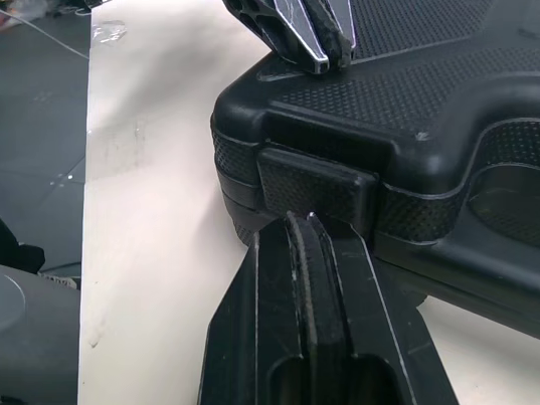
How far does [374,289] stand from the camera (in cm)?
6.3

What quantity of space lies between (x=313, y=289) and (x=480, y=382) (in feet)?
0.205

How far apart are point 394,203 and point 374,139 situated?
0.047ft

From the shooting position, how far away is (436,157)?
77 millimetres

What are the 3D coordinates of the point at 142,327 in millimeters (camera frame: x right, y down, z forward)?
(-39, 38, 122)

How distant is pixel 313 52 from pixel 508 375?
9.2cm

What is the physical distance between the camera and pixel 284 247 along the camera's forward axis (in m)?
0.071

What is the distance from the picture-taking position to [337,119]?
8.6cm

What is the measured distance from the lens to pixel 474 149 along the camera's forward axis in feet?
0.264

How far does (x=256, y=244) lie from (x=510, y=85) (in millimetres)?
66

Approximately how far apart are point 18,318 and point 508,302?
1.002 ft

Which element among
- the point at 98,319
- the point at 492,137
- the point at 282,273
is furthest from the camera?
the point at 98,319

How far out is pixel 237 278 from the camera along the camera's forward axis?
0.067 m

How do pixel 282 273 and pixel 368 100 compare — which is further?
pixel 368 100

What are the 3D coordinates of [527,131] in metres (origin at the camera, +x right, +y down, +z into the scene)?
(0.057, -0.016, 0.084)

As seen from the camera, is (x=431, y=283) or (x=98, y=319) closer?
(x=431, y=283)

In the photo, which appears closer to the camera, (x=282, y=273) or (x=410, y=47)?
(x=282, y=273)

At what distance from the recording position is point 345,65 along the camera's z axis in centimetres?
9.8

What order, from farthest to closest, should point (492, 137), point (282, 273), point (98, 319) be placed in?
point (98, 319) → point (492, 137) → point (282, 273)

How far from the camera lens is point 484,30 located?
104 mm

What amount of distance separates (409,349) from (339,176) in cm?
4.1

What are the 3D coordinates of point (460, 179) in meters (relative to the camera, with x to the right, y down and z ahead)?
(0.038, -0.005, 0.078)

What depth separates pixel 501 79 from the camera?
0.086 meters
